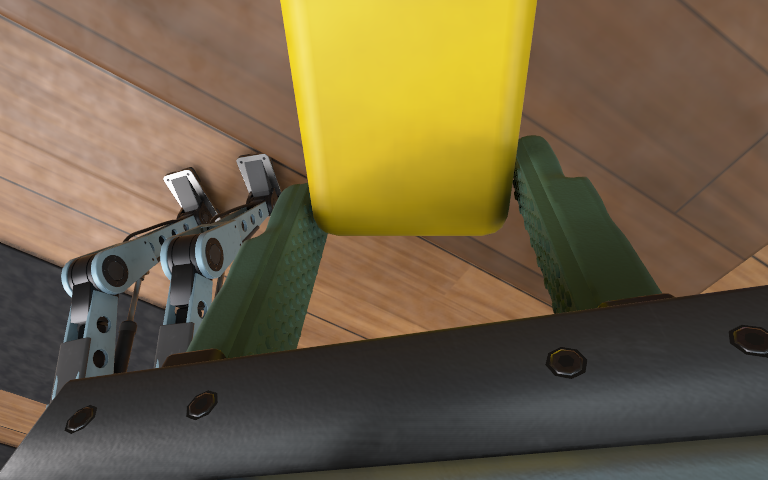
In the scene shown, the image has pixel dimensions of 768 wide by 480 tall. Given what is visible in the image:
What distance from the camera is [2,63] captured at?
116.2 cm

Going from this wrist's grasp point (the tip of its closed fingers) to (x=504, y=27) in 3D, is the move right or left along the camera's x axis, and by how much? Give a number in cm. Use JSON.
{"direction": "right", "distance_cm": 1.8}

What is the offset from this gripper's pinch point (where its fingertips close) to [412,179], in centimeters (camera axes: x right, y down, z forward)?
(-0.1, 0.0, -2.5)

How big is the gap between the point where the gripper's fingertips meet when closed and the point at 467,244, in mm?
309

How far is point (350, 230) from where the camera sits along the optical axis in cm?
13.8

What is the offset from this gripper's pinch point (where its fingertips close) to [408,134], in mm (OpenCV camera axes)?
(-3, -10, -32)

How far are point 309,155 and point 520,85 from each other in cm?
5.7

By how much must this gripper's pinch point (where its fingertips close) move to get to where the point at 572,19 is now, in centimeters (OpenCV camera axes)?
(12.6, -14.2, 18.1)

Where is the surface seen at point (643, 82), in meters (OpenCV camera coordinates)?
(0.200, -0.121, 0.356)

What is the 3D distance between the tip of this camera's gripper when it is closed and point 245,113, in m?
0.279

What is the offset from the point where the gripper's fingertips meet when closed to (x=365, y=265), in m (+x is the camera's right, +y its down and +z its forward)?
(-0.069, 0.099, 1.332)

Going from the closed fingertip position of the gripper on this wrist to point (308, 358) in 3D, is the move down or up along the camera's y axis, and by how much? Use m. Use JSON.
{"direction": "down", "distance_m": 0.035}

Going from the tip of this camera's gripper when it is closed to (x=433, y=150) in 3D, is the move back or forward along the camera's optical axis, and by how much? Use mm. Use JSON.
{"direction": "back", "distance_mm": 30}

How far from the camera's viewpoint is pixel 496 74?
0.358ft

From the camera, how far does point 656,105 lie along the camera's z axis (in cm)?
36.5

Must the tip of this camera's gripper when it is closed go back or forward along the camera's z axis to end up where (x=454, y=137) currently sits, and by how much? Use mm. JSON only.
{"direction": "back", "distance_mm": 33}

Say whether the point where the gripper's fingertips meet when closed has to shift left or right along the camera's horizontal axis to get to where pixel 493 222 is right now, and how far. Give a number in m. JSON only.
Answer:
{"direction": "right", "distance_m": 0.022}

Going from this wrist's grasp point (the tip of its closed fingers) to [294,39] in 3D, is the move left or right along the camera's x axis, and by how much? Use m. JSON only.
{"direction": "left", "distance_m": 0.030}

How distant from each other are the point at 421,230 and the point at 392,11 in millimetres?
60

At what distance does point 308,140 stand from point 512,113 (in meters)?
0.053
